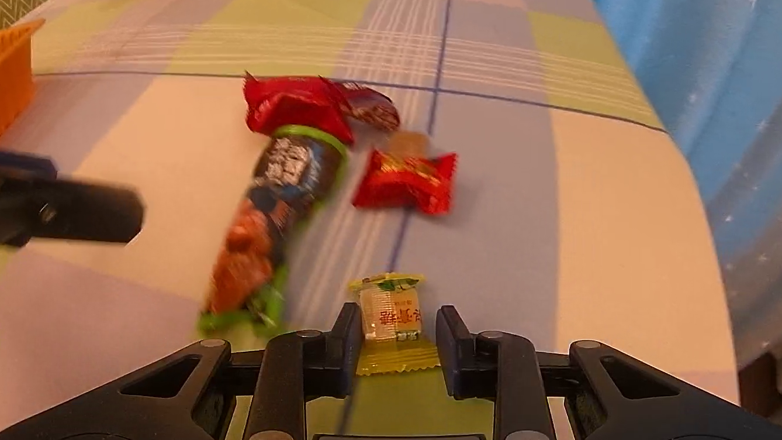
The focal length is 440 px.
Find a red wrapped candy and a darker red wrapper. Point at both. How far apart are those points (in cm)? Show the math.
Red wrapped candy: pixel (407, 180), depth ≈ 20.4 cm
Darker red wrapper: pixel (371, 107), depth ≈ 23.6 cm
Difference across the image ≈ 4.7 cm
Depth difference = 23.6 − 20.4 = 3.2 cm
Total distance = √(difference across the image² + depth difference²) = √(4.7² + 3.2²) = 5.7 cm
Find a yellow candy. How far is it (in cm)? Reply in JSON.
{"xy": [391, 316], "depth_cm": 15.2}
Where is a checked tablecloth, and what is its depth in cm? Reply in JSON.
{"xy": [516, 52], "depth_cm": 32.2}
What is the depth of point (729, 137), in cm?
61.6
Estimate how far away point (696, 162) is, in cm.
67.3
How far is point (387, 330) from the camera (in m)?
0.15
